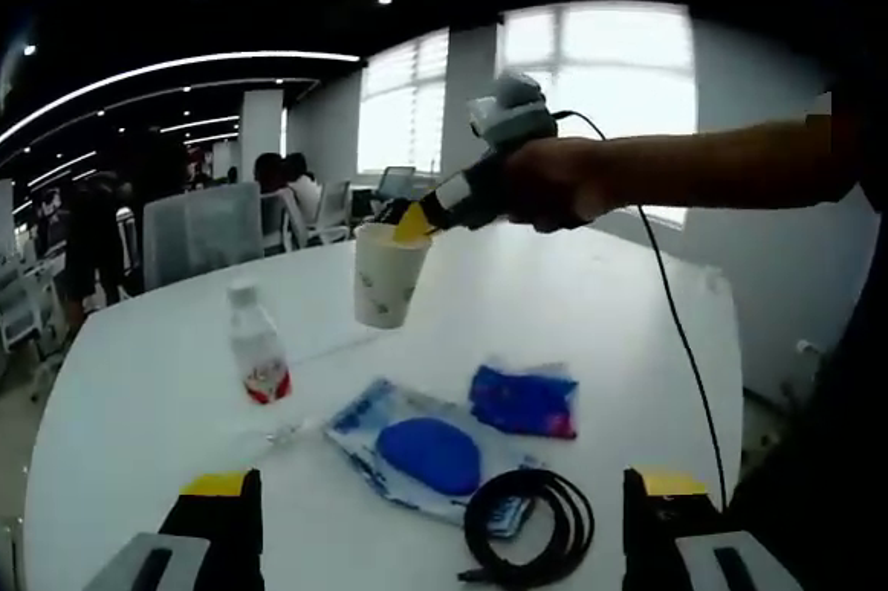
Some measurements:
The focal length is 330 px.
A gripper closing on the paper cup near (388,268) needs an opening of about 2.2in.
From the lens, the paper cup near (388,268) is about 10.6in away.
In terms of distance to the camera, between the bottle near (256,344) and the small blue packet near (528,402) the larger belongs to the small blue packet.
